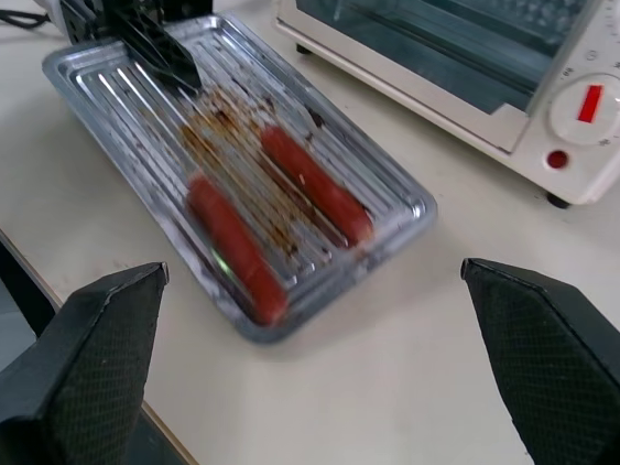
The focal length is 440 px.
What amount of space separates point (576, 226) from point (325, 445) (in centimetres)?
26.5

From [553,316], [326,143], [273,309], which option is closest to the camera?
[553,316]

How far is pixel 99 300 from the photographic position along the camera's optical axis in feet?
0.237

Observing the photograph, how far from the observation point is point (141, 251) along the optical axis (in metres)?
0.251

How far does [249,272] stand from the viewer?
216 mm

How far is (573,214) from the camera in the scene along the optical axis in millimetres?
350

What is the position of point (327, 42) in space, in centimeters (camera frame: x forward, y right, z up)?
(38.7, 1.6, 16.9)

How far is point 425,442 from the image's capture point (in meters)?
0.212

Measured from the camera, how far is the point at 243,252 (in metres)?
0.222

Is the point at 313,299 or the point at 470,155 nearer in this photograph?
the point at 313,299

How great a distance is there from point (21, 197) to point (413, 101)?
29.1 centimetres

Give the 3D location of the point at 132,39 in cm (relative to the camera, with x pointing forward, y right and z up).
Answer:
(29.2, -12.1, 13.2)

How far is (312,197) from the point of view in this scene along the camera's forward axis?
0.883ft

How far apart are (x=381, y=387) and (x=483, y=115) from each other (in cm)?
21.4

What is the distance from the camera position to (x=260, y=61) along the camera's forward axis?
0.332 metres

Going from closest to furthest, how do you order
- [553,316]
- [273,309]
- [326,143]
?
1. [553,316]
2. [273,309]
3. [326,143]

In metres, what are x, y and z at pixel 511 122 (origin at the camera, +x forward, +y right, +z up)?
(0.316, 0.145, 0.079)

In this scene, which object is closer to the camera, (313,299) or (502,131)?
(313,299)

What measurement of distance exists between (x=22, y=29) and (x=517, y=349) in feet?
1.598

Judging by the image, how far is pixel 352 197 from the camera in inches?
10.65

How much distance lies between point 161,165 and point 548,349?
24.1 centimetres

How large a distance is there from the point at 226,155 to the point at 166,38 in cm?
9.3

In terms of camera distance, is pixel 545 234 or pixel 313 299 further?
pixel 545 234
